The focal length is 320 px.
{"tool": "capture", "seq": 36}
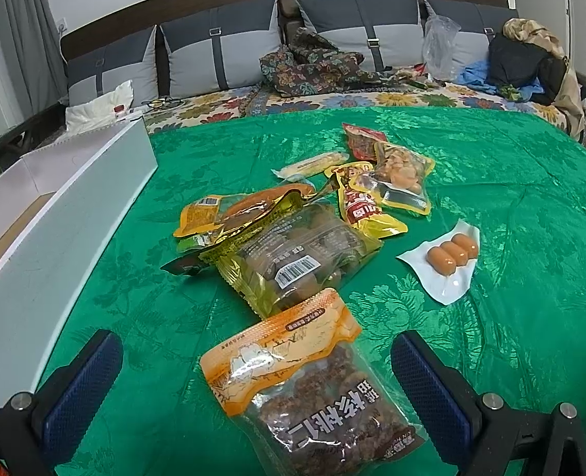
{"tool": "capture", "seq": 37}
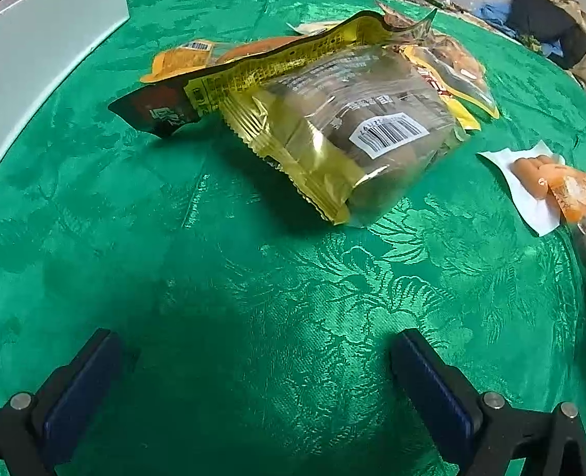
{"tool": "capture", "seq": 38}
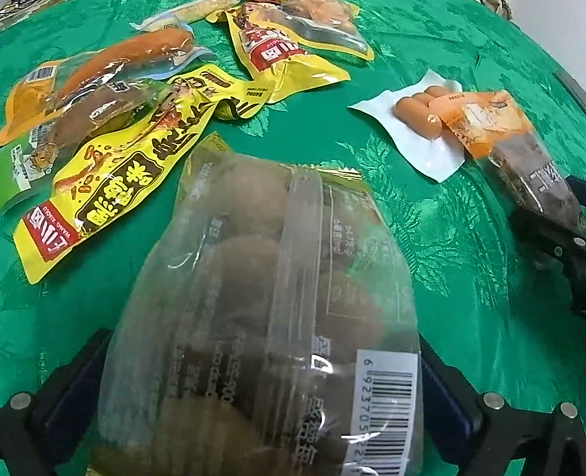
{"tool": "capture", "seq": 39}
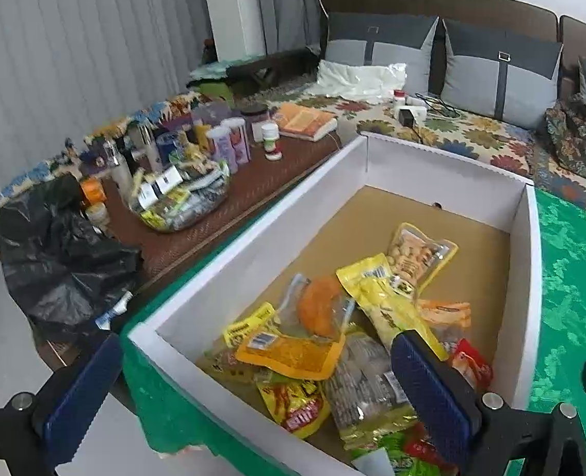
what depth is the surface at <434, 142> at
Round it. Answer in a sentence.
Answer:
Its depth is about 91 cm.
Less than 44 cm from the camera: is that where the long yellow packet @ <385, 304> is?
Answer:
Yes
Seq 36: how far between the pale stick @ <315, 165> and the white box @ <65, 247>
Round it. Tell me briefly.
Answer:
Looks like 32 cm.
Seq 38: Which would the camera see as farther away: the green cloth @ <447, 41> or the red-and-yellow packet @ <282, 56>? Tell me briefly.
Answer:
Farther: the green cloth
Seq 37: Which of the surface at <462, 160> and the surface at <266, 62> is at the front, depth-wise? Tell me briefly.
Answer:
Looks like the surface at <266, 62>.
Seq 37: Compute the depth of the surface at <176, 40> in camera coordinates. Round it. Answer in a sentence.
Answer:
The camera is 26 cm from the surface at <176, 40>.
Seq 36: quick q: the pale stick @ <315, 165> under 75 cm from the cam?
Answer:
Yes
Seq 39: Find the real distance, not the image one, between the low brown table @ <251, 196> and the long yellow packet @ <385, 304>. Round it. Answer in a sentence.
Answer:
They're about 46 cm apart.
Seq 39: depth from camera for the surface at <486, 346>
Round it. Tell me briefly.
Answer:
About 30 cm from the camera.
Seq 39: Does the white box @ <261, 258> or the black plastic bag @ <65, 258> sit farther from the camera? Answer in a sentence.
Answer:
The black plastic bag is further.
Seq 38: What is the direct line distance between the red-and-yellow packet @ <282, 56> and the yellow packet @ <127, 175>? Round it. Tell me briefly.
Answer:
roughly 12 cm
